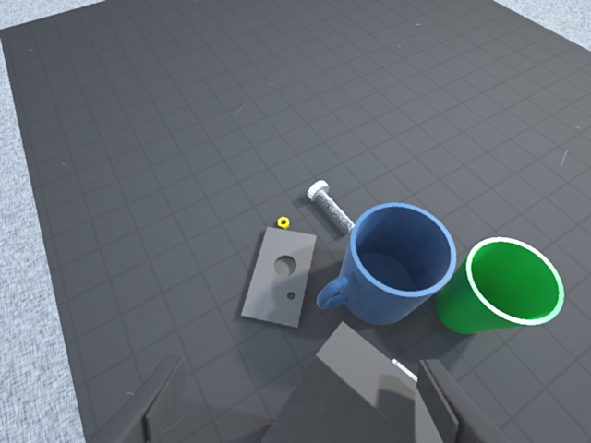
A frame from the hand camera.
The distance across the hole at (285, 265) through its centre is 1.0 inches.
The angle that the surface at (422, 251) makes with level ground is 90 degrees.
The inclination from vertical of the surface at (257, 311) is 90 degrees.
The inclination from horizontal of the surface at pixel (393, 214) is 90 degrees.
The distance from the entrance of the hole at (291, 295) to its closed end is 0.3 inches.
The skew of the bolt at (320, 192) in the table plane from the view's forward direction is 32 degrees.
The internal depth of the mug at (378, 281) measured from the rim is 3.9 inches.
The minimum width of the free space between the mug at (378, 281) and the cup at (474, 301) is 0.4 inches.
